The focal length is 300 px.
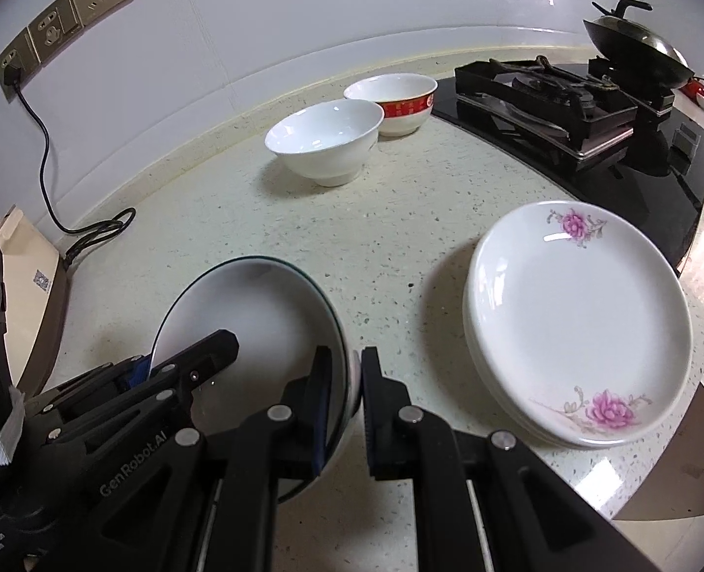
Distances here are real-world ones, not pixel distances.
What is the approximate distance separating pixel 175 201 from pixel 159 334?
0.296 meters

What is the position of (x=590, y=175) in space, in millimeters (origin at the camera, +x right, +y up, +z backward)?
(234, 107, -213)

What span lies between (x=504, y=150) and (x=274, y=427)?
12.51 inches

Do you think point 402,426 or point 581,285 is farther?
point 581,285

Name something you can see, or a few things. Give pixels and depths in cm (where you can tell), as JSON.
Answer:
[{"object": "white bowl", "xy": [325, 140]}, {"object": "red-banded bowl", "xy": [391, 103], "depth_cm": 25.5}]

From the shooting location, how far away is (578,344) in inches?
5.03

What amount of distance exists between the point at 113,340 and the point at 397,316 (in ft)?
0.864

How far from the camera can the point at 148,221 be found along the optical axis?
33.5 centimetres

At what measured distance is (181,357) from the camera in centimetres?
11.5

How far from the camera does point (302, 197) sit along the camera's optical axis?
0.277 meters

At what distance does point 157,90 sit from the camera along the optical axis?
29.6 cm

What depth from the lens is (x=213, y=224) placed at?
0.285 meters

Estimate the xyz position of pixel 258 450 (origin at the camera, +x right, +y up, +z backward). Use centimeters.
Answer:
(-2.2, -3.9, -6.2)

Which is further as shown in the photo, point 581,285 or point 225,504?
point 581,285

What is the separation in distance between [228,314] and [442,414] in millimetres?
119

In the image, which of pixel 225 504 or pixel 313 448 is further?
pixel 313 448

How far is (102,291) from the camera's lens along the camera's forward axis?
27.3 cm

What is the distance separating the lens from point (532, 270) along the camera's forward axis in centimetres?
15.2
